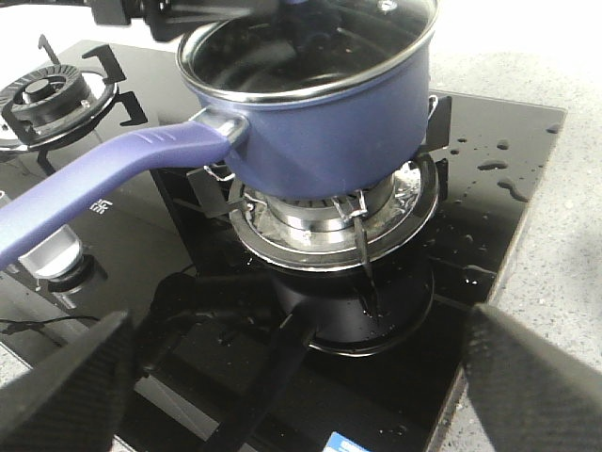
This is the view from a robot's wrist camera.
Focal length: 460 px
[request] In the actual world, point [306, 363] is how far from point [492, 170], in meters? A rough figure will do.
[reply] approximately 0.22 meters
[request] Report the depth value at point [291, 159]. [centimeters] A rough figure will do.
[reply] approximately 26 centimeters
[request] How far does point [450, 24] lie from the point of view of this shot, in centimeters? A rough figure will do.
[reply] approximately 54 centimeters
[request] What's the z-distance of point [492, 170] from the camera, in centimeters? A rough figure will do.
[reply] approximately 39 centimeters
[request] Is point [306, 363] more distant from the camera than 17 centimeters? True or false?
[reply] true
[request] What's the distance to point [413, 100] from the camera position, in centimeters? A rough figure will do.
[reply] approximately 27 centimeters
